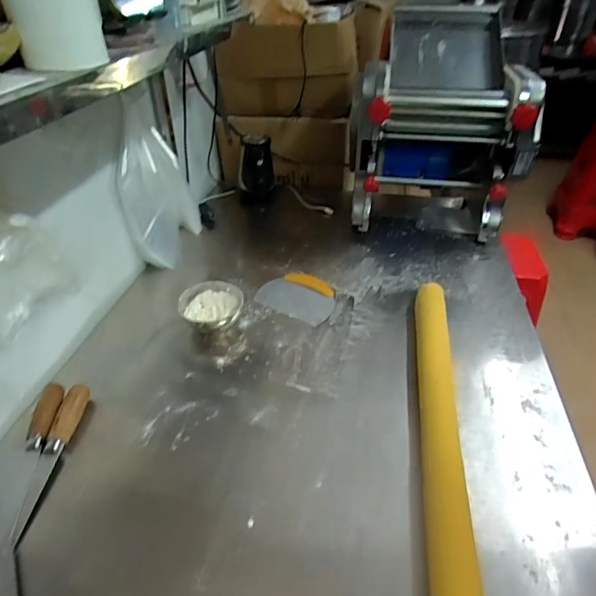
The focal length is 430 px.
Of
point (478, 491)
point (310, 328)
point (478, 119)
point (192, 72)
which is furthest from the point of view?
point (192, 72)

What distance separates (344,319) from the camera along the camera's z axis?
0.80 metres

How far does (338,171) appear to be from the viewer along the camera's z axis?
134.9 cm

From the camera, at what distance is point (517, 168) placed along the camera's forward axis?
0.91 m

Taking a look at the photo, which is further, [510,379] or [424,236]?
[424,236]

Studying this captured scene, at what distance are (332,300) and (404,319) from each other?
14.6cm

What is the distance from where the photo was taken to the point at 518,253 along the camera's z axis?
4.757ft

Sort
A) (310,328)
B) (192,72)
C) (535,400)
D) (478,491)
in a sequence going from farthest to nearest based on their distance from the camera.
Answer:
1. (192,72)
2. (310,328)
3. (535,400)
4. (478,491)

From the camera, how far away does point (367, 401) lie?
2.118 feet

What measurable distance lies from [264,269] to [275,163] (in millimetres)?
518

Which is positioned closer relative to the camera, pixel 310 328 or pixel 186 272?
pixel 310 328

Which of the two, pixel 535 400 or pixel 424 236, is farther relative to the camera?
pixel 424 236

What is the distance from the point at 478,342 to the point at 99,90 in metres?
0.67

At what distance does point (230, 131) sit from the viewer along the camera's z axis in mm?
1297

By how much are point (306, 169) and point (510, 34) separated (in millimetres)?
1027

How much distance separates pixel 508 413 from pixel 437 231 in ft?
1.85

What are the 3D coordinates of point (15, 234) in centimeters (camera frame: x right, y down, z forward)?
(-36.1, -8.1, 55.1)

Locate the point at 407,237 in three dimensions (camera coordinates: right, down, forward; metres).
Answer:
(0.272, -0.149, 1.065)

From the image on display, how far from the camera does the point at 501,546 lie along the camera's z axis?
0.50 meters

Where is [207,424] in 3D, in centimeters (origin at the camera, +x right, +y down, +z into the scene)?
(-13.2, 18.4, 62.3)

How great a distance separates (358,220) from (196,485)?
28.28 inches

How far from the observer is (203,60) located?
1.14 metres

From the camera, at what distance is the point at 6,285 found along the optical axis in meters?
0.57
